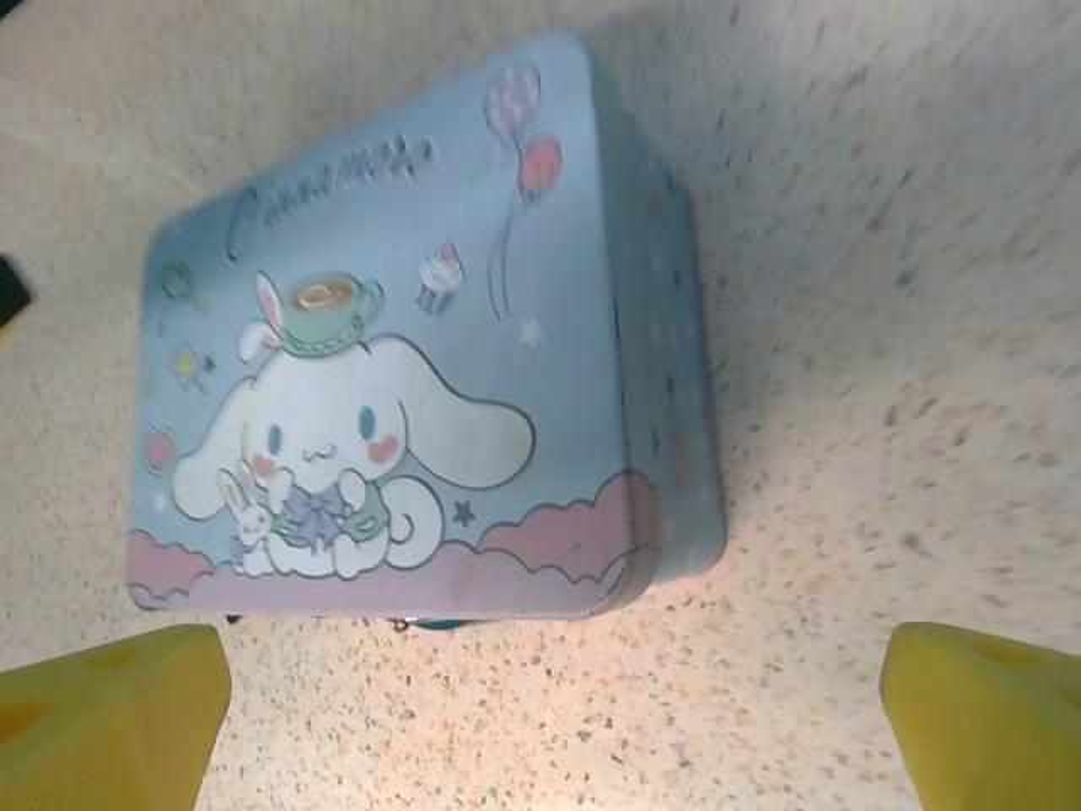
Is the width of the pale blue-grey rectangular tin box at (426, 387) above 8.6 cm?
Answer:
yes
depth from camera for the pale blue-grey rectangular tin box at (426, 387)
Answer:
0.153 m
